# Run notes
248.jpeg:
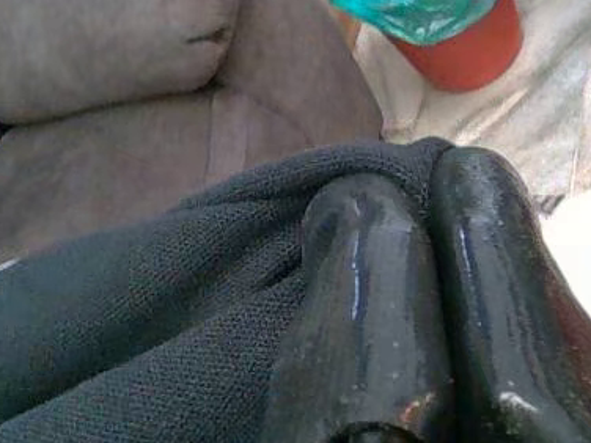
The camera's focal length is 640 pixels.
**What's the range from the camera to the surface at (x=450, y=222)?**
77 mm.

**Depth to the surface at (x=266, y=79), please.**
788 mm.

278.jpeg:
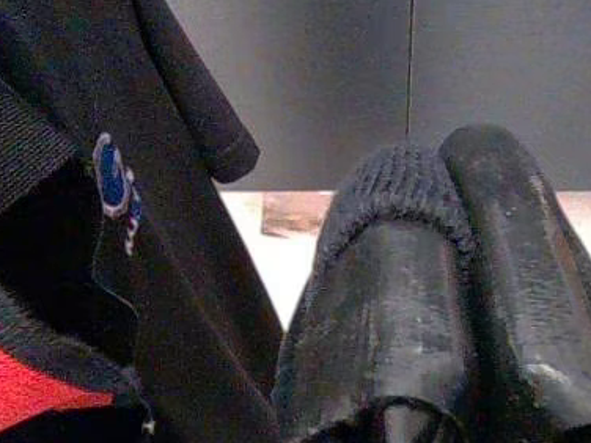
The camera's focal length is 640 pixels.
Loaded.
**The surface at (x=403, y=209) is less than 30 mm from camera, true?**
Nope.

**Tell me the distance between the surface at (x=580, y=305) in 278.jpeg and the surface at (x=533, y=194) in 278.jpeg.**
16 mm.

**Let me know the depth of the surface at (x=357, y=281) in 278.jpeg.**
61 mm.

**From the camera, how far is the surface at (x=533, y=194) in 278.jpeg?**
71 mm.

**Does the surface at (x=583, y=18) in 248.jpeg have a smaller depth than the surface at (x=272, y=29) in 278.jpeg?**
Nope.

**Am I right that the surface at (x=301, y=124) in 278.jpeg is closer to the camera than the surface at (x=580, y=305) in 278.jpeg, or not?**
Nope.

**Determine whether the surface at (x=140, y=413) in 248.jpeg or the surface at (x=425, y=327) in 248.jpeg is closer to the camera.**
The surface at (x=425, y=327) in 248.jpeg.

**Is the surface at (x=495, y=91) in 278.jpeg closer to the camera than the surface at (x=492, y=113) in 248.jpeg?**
Yep.

